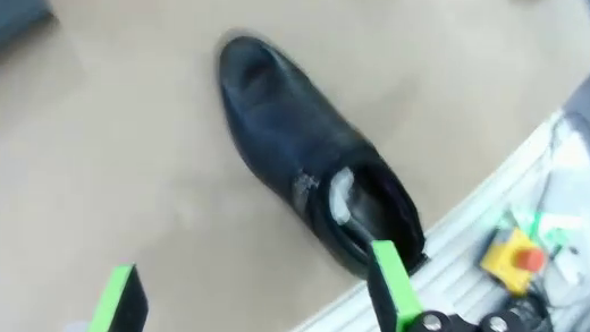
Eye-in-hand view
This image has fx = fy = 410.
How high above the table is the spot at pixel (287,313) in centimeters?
It's 0.0 centimeters up.
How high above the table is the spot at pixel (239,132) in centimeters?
Its height is 2.3 centimeters.
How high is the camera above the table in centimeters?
It's 38.9 centimeters up.
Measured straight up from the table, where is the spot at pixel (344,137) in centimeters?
Its height is 7.8 centimeters.
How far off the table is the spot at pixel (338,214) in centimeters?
It's 7.3 centimeters up.
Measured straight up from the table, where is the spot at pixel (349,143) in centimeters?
It's 8.3 centimeters up.
